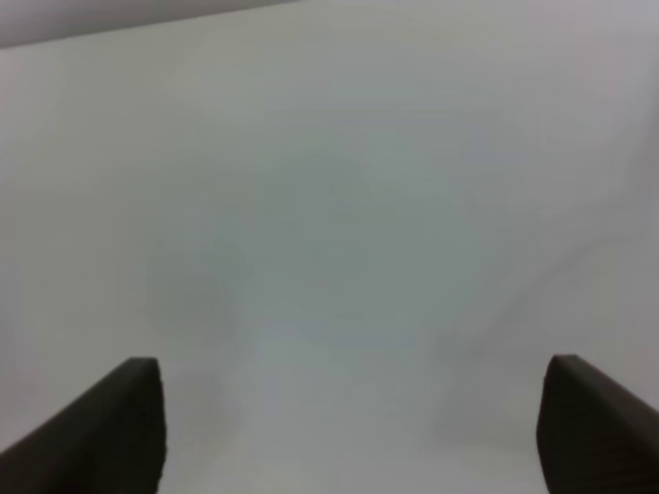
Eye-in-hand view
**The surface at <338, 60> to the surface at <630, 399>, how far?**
Just about 180 millimeters.

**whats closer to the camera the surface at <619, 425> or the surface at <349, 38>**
The surface at <619, 425> is closest.

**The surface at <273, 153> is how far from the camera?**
I'd estimate 234 millimeters.

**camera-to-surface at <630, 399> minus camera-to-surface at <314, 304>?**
About -113 millimeters.

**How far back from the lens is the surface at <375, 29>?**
Estimated at 249 millimeters.

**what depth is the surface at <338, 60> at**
The surface at <338, 60> sits about 245 millimeters away.

